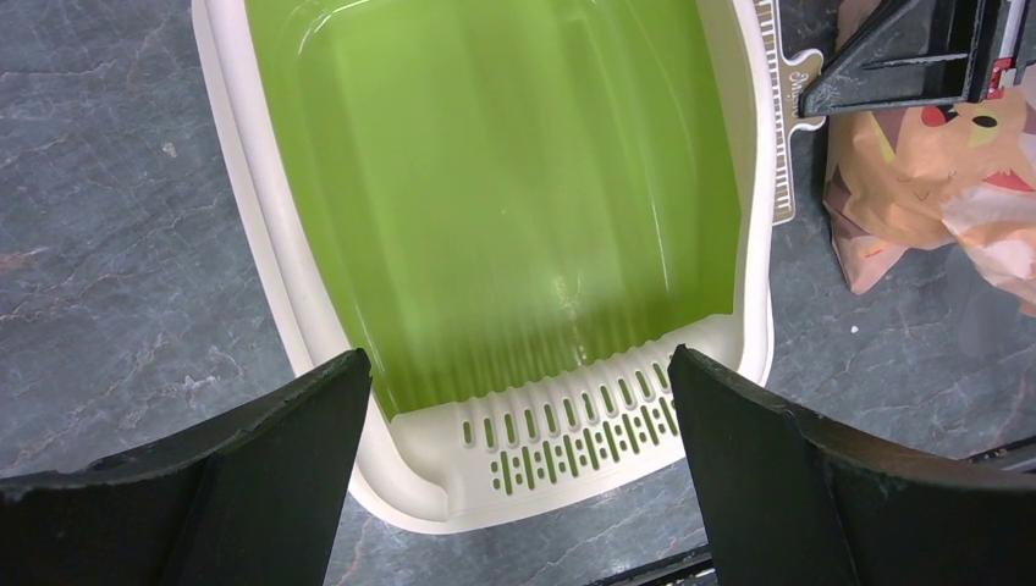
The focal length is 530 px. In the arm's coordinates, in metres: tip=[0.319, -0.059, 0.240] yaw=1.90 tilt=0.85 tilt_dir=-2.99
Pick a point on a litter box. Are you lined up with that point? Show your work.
Litter box: pixel (501, 158)
Going straight down, the gripper lands at: (456, 305)
Error right in the image ≈ 0.031 m
Error up in the image ≈ 0.104 m
Image right, in the arm's axes = (cos(yaw), sin(yaw)) = (cos(1.90), sin(1.90)) = (-0.323, 0.946)
Image up, in the arm's axes = (-sin(yaw), cos(yaw)) = (-0.946, -0.323)
Move = error right × image right + error up × image up = 0.031 × (-0.323, 0.946) + 0.104 × (-0.946, -0.323) = (-0.108, -0.004) m
Target = tip + move = (0.319, -0.059) + (-0.108, -0.004) = (0.211, -0.063) m
Distance to move = √((-0.108)² + (-0.004)²) = 0.108 m
Lined up (within 0.02 m)? 0.108 ≥ 0.02, so no
